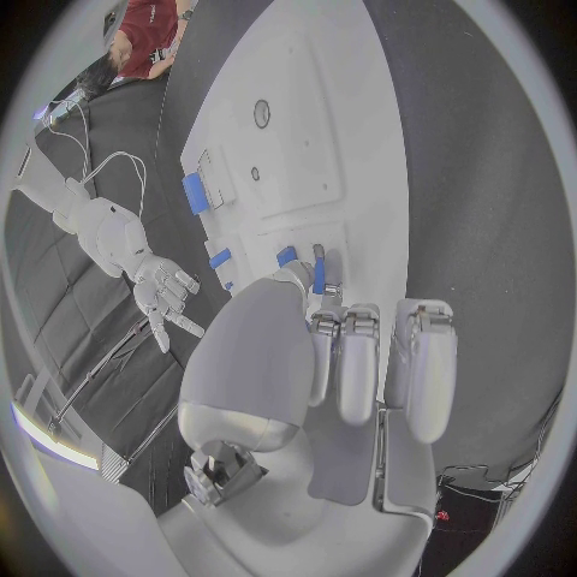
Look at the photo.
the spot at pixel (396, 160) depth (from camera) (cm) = 8.2
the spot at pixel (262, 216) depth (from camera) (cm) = 18.1
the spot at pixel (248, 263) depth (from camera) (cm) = 26.6
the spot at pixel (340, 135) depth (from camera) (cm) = 9.7
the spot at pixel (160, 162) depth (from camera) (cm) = 43.2
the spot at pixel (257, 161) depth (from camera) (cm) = 14.6
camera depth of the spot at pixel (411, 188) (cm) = 8.8
